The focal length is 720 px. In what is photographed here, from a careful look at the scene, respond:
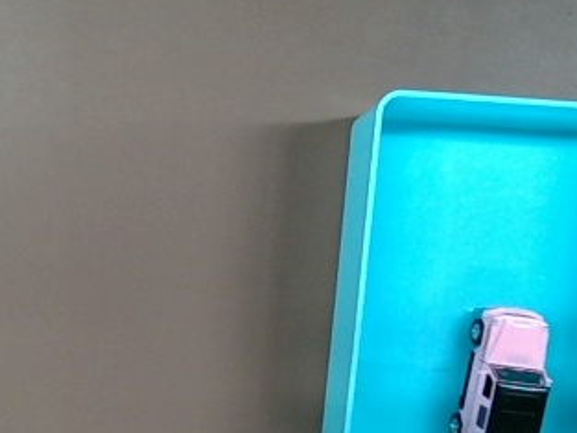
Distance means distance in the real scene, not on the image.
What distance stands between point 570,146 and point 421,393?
0.227 meters

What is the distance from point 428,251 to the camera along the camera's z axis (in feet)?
1.931

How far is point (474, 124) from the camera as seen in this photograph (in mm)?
587

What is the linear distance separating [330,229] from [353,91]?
0.108 metres

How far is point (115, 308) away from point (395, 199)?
237mm

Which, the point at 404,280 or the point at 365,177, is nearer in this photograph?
the point at 365,177

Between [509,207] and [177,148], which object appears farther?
[509,207]

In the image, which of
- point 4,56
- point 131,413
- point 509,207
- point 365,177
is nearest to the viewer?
point 365,177

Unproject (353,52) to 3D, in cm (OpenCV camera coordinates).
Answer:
(4.7, -12.4, 57.1)

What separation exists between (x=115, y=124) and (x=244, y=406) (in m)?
0.249

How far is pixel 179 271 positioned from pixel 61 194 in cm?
11.1

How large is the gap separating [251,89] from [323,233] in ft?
0.411

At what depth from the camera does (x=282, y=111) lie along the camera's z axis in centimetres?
56.5

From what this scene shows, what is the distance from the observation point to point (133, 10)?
0.541 m

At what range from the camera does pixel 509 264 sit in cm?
60.1

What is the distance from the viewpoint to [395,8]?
1.882 ft

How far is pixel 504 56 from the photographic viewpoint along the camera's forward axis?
0.590m

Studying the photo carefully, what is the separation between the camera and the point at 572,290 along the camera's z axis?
61.1cm

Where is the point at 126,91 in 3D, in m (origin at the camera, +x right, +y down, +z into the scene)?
(-0.125, -0.096, 0.544)

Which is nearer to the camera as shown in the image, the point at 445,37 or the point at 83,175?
the point at 83,175

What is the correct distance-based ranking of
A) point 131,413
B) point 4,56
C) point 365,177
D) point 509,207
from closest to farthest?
1. point 365,177
2. point 4,56
3. point 131,413
4. point 509,207

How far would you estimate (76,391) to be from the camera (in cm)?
55.3

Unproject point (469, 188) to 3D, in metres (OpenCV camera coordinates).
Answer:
(0.139, -0.020, 0.590)
